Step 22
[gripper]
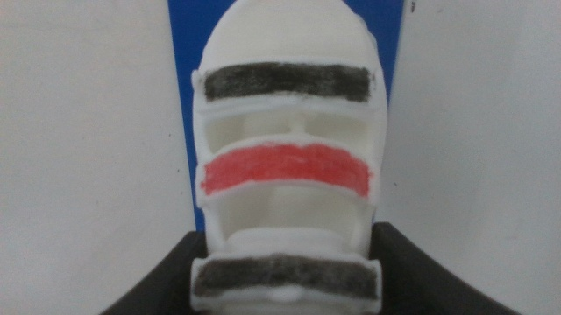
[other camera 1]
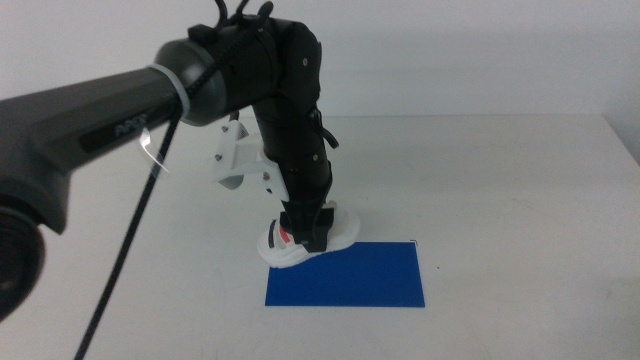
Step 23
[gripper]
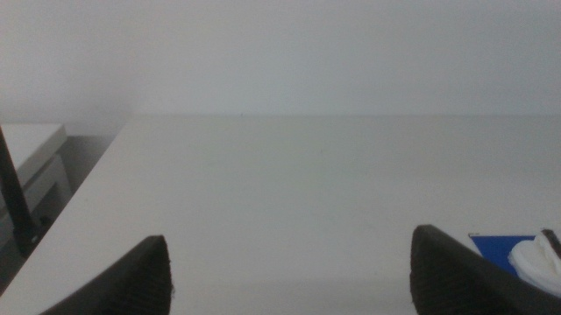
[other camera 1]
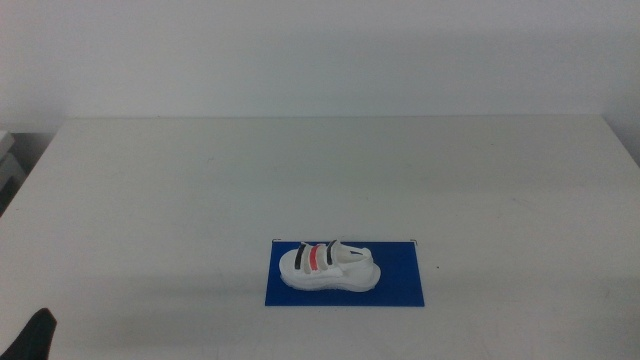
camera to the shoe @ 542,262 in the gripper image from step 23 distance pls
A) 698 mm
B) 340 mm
B)
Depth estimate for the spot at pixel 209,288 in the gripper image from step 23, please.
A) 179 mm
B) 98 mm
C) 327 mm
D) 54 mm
C)
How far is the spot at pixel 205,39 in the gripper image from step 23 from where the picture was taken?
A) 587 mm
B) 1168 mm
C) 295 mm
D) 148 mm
A)
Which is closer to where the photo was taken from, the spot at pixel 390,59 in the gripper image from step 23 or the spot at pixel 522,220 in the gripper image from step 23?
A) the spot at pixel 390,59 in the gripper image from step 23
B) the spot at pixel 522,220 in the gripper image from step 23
B)
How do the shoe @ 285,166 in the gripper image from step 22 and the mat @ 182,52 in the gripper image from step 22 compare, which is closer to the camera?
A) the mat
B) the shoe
B)
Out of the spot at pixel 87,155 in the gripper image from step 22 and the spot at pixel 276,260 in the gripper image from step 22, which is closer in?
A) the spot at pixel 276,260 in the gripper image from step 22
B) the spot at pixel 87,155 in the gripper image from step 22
A)
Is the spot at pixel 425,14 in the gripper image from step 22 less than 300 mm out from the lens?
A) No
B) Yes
B)
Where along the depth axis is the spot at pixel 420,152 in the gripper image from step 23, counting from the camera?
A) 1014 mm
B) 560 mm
B)
